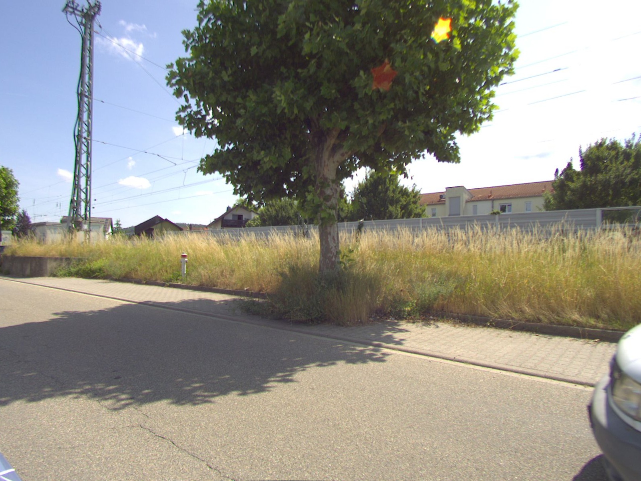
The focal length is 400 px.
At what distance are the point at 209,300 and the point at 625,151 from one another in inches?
1058

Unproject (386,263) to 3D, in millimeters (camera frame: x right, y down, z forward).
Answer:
(1700, 588, 10599)

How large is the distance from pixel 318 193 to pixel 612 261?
18.9 feet

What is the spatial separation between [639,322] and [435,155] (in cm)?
439

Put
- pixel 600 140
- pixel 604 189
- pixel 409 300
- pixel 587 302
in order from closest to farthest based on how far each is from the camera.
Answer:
1. pixel 587 302
2. pixel 409 300
3. pixel 600 140
4. pixel 604 189

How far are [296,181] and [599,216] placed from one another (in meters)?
19.7

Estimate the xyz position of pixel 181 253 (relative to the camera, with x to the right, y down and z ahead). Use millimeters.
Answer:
(-5892, 535, 16519)

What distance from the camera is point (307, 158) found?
834 centimetres

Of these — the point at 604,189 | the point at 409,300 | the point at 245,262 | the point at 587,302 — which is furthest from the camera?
the point at 604,189

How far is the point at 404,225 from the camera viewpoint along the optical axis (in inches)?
1167

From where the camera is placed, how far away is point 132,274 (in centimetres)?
1526

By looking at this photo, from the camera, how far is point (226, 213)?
258 feet

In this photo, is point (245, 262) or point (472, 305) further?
point (245, 262)

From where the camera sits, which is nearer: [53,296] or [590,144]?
[53,296]

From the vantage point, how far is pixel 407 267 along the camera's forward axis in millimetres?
9834

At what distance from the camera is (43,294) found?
1285 cm

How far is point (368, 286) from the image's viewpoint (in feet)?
27.6

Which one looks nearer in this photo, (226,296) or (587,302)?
(587,302)

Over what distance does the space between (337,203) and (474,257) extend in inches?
127

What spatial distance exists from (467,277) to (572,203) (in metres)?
20.7

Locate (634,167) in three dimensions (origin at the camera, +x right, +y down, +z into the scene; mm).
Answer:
(18473, -4205, 25121)

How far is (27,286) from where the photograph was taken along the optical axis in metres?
14.9

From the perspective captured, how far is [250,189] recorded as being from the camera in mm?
9599
